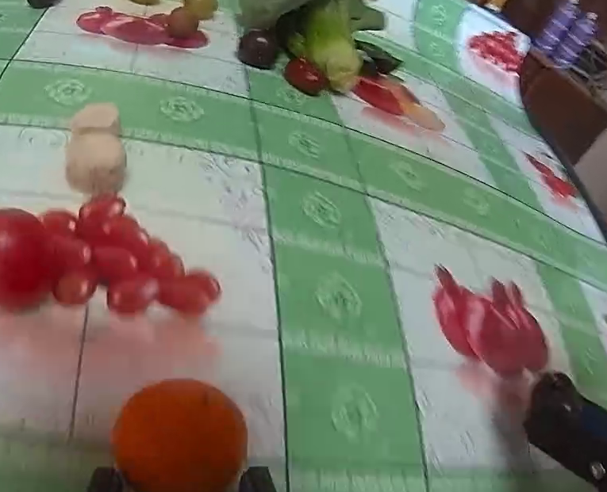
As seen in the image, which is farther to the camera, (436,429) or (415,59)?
(415,59)

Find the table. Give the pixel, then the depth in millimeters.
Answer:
(345, 254), 216 millimeters

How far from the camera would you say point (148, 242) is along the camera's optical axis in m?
0.174

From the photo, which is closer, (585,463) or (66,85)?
(585,463)

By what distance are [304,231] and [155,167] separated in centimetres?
6.9

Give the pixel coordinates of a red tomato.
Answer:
[12, 260]

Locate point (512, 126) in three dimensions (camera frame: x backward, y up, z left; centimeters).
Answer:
(-47.3, 13.3, -22.3)

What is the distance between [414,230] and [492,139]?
218mm

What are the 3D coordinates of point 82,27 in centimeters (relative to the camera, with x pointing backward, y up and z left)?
(-27.0, 14.9, 12.9)

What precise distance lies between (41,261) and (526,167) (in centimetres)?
40.8

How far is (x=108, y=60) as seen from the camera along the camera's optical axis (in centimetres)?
25.0

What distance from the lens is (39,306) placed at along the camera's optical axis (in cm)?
13.9

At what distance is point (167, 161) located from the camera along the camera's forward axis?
20.8cm

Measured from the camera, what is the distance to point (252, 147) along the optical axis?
0.240 meters

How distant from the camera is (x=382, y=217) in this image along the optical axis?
0.814ft

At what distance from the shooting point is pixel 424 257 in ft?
0.795

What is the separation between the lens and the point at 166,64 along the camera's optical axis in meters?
0.268

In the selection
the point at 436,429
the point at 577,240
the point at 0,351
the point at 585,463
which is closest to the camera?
the point at 0,351

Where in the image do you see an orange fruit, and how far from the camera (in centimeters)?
(180, 440), 10.0 centimeters

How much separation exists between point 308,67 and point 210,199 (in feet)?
0.470
